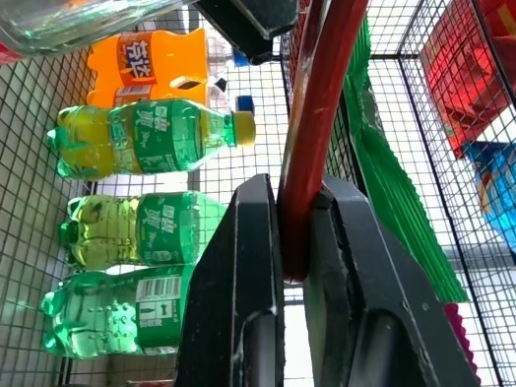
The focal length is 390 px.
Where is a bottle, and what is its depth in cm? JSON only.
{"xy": [148, 136], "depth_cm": 29.8}
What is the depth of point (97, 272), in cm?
30.5
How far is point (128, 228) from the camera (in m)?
0.302
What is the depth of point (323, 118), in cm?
7.2
